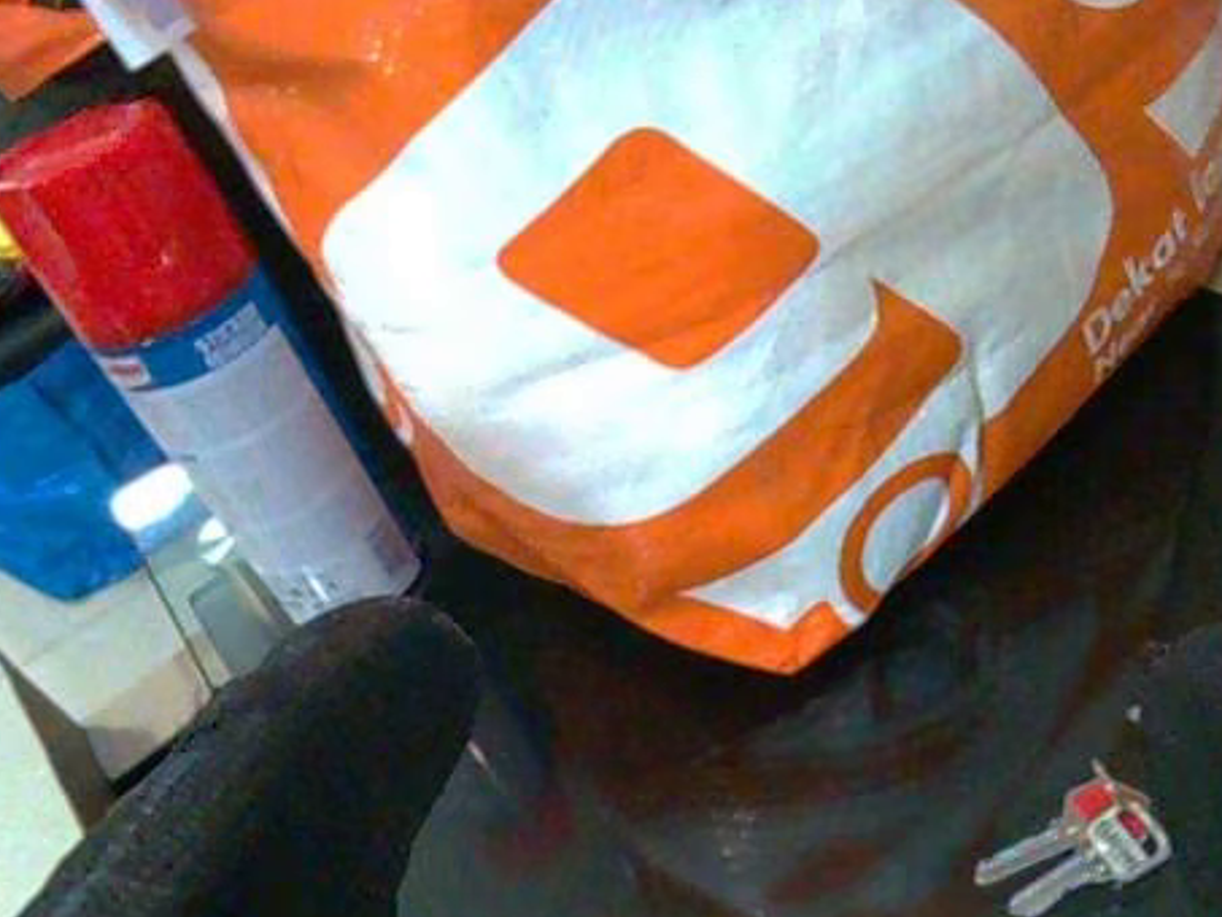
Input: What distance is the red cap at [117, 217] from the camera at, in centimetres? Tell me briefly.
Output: The red cap at [117, 217] has a depth from the camera of 31.8 cm.
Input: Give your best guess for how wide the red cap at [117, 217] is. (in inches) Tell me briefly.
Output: The red cap at [117, 217] measures 2.4 in across.
